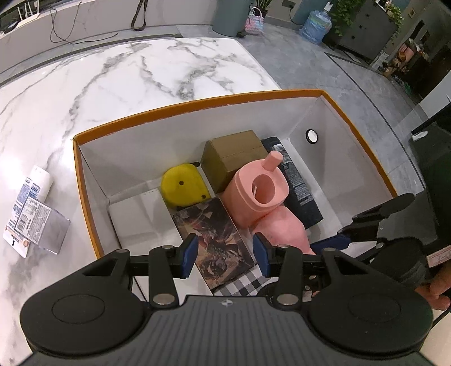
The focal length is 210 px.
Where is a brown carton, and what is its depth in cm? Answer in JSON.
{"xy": [234, 158], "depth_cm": 22.3}
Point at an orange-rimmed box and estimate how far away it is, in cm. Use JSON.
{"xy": [197, 105], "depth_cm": 17.2}
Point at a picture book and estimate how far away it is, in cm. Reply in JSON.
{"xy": [217, 236], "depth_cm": 21.7}
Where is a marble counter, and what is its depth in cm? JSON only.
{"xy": [113, 73], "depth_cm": 32.0}
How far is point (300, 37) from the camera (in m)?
1.817
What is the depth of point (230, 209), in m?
0.220
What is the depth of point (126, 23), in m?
1.057
